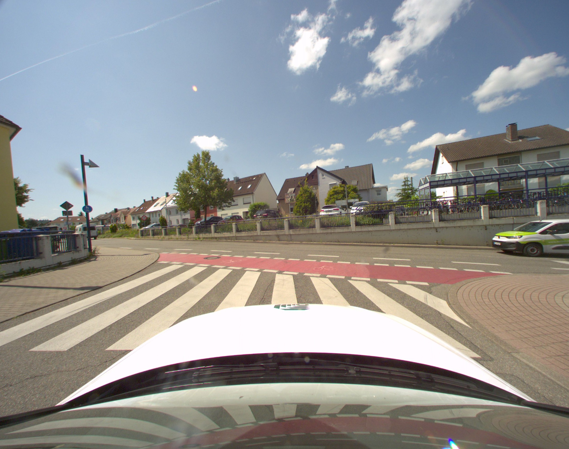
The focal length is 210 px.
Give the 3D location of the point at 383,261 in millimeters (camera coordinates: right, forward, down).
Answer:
(3839, 8584, 1529)

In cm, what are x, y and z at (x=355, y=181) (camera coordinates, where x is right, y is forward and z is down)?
(1103, 3493, -680)

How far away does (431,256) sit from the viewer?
10026mm

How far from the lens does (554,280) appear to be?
5.44 m

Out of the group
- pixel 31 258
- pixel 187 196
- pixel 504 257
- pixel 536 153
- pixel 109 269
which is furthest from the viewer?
pixel 536 153

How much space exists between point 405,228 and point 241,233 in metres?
12.8

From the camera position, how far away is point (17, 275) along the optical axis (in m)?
6.94

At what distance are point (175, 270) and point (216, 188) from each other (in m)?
17.6

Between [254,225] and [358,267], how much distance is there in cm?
1266

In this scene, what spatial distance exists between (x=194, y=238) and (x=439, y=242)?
66.8 feet

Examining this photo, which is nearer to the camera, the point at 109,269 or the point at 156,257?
the point at 109,269

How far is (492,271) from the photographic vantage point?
6.82 metres

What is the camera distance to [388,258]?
30.9 feet

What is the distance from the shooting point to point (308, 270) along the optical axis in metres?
6.99

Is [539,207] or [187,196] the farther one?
[187,196]

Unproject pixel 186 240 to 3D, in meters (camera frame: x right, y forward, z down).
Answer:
(-10.23, 21.24, 1.70)

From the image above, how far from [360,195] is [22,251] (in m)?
34.0

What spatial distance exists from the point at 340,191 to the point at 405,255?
20.0 meters

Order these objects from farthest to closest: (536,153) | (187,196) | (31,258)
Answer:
(536,153) > (187,196) > (31,258)

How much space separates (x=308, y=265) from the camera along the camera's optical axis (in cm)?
786

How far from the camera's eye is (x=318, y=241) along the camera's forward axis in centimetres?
1592

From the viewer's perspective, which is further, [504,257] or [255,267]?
[504,257]

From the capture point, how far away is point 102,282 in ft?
18.5
